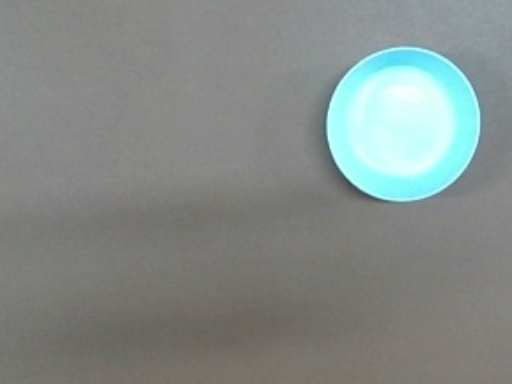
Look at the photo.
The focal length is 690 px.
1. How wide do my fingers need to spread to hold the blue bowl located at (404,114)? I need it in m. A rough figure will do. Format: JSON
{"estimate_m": 0.12}
